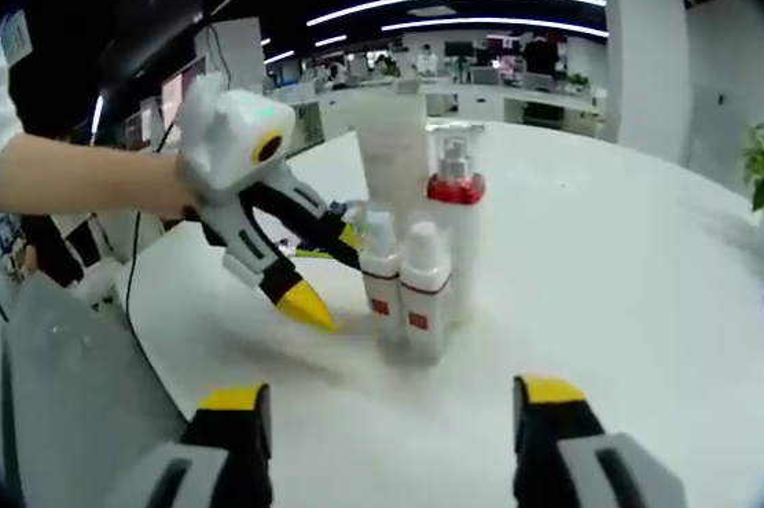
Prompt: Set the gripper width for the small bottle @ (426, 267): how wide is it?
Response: 2.8 centimetres

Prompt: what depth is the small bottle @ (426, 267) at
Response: 16.9 centimetres

